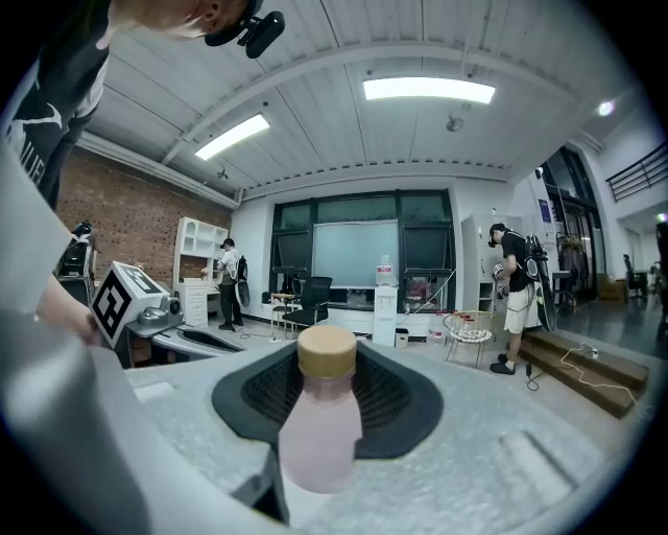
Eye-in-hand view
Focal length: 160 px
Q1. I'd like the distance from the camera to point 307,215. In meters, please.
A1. 3.27 m

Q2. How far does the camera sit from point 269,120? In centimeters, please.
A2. 153 cm

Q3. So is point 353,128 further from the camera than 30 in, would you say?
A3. Yes

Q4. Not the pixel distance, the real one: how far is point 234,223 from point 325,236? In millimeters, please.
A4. 2265 mm

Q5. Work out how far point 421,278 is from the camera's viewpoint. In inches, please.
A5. 99 in

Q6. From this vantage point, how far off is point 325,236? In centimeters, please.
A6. 309 cm

